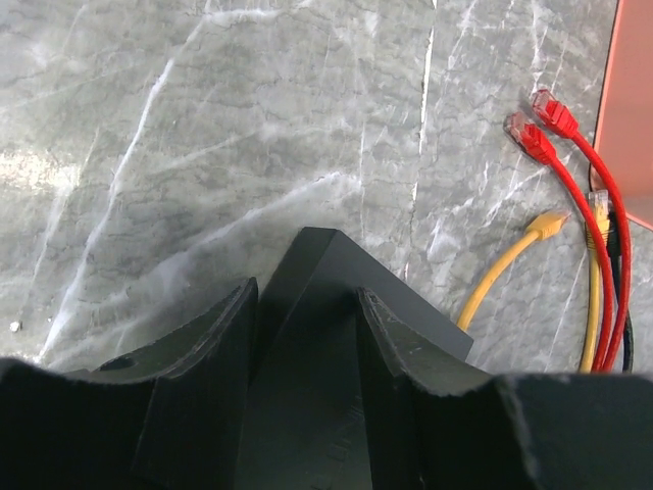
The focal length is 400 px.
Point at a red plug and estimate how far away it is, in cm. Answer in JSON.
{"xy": [552, 111], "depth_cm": 24.9}
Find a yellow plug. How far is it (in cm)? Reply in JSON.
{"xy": [547, 225], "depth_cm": 25.1}
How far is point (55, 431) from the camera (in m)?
0.040
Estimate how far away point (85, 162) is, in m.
0.126
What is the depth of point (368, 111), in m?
0.183
